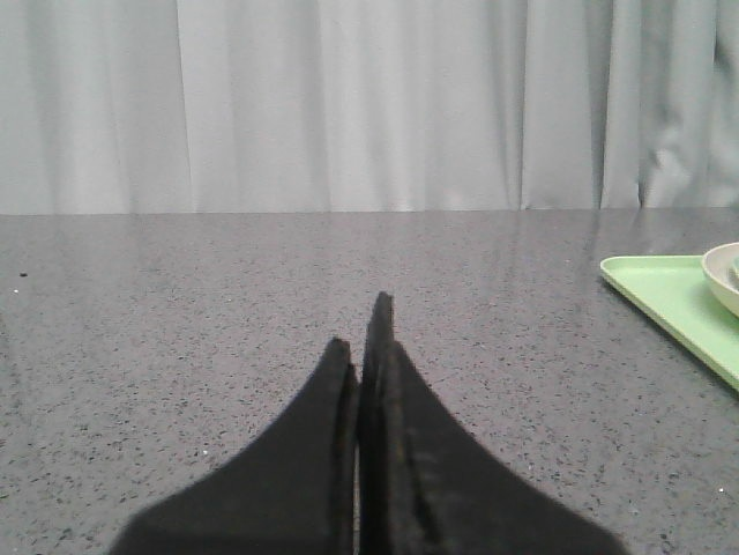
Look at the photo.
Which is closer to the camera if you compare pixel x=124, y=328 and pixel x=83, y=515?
Pixel x=83, y=515
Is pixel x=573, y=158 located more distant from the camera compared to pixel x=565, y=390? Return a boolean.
True
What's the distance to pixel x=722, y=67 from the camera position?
Around 0.735m
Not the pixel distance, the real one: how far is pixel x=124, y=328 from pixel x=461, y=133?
Around 0.487m
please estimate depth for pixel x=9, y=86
Around 0.699m
